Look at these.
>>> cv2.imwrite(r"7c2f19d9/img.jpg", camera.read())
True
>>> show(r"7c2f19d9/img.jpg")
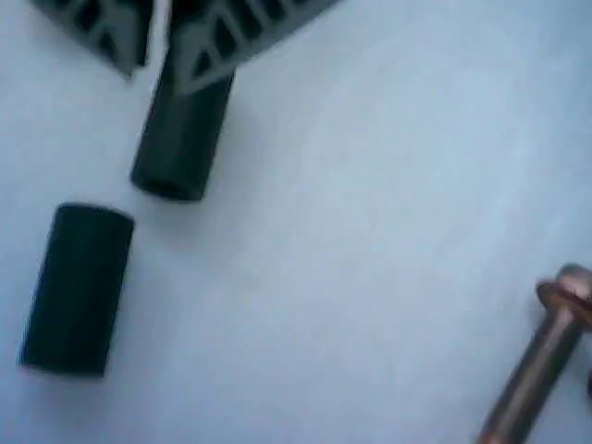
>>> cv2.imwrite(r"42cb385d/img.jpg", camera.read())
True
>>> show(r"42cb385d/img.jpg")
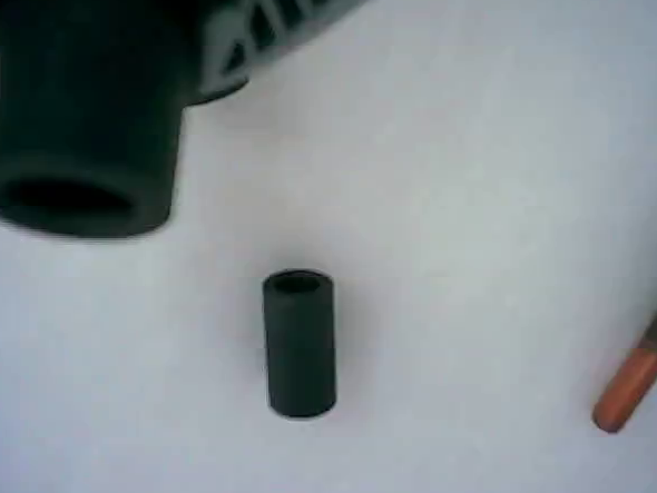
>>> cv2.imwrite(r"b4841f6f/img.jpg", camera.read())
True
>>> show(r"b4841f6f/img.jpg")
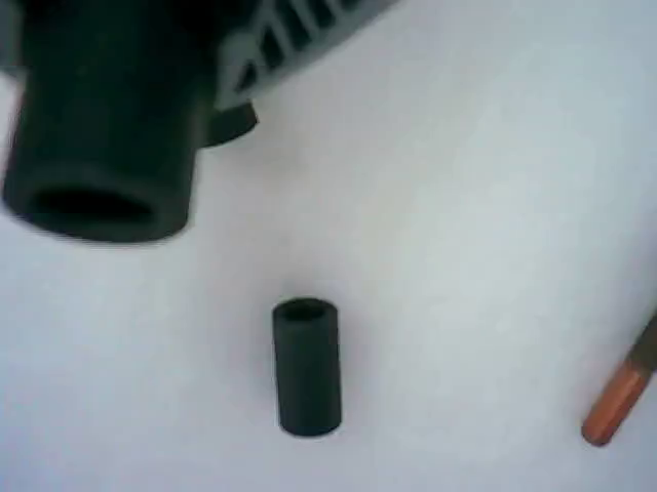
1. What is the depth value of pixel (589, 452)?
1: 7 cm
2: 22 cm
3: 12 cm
2
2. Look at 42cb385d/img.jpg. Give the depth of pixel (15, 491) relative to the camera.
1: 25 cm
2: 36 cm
1
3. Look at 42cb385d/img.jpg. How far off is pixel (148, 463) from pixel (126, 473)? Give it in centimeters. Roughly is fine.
1 cm
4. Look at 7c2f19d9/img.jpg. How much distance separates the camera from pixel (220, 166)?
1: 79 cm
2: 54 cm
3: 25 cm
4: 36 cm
3
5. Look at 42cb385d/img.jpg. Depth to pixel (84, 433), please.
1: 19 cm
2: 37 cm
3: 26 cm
3
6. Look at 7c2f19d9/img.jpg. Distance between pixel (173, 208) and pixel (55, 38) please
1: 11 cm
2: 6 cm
1
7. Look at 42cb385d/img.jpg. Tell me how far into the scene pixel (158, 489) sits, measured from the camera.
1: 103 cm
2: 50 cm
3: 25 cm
3
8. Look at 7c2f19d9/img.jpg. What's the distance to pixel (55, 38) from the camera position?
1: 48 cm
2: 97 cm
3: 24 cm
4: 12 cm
3
